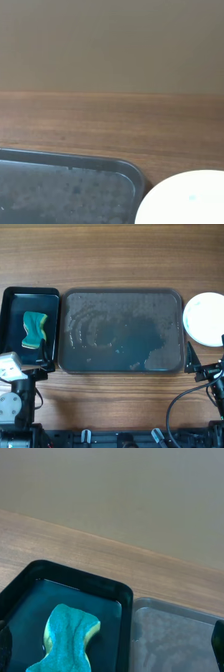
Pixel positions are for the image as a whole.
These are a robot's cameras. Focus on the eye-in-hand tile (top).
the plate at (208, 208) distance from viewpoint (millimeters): 318
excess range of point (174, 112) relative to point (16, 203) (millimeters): 188
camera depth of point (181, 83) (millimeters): 602
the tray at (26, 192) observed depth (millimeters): 364
